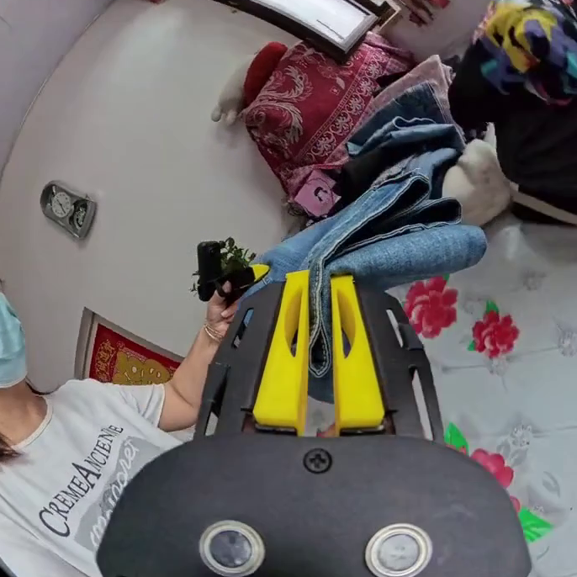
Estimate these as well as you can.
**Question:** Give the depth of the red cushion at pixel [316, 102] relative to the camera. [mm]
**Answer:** 1105 mm

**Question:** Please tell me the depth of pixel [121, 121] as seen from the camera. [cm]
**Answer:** 129.5 cm

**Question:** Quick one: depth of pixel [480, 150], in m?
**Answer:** 0.432 m

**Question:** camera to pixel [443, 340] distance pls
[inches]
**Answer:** 17.8 in

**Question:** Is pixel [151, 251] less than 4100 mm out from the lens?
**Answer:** yes

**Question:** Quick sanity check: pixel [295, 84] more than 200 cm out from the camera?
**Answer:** no

